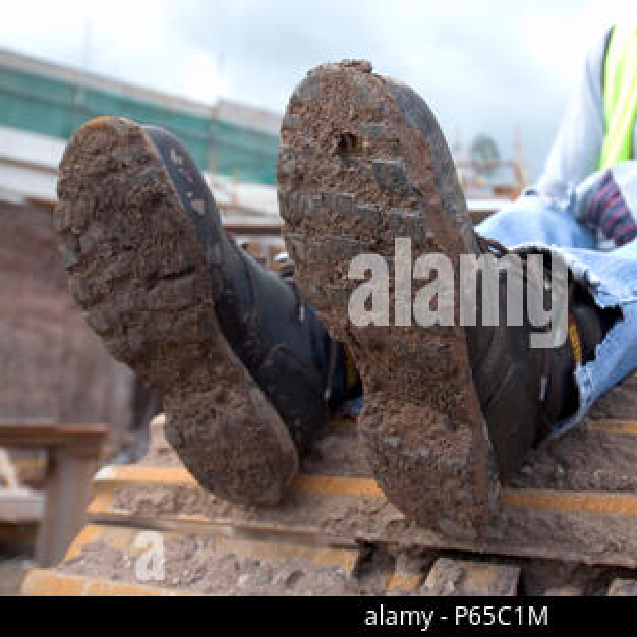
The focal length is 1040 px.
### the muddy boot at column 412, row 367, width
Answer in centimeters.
13.4

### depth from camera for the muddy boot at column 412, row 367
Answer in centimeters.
78.1

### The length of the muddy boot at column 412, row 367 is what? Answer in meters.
0.358

